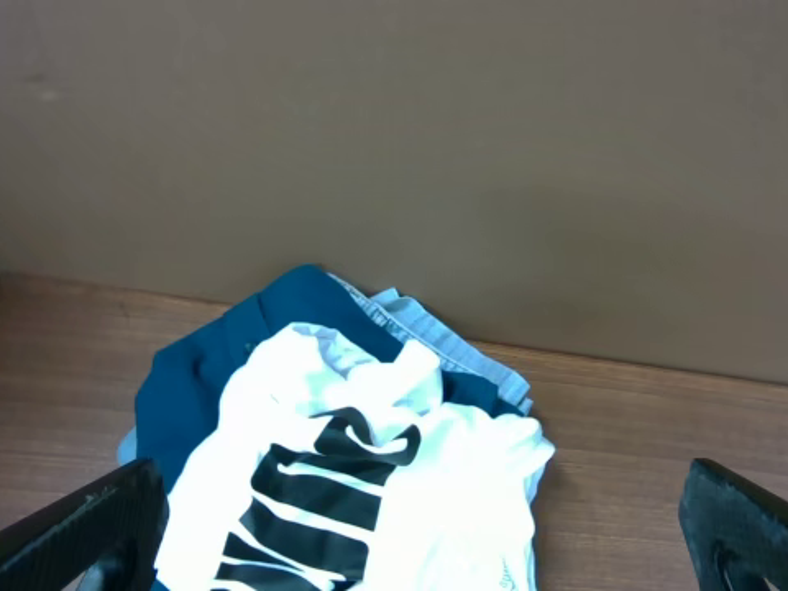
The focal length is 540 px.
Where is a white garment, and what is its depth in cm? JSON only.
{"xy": [373, 494], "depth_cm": 33.2}
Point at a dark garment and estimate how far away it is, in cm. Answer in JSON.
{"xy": [304, 297], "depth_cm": 42.1}
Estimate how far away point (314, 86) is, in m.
0.32
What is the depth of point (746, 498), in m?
0.08
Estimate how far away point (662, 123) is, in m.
0.31
